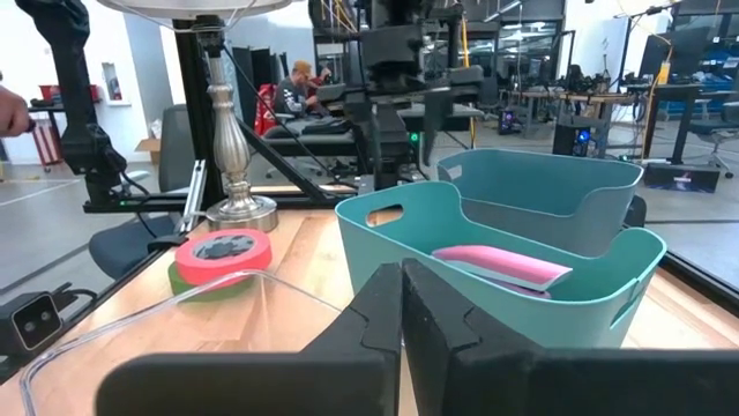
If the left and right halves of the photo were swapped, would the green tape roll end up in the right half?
Yes.
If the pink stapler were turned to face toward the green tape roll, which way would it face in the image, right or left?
Left.
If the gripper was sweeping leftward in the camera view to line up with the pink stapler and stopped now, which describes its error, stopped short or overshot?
Overshot.
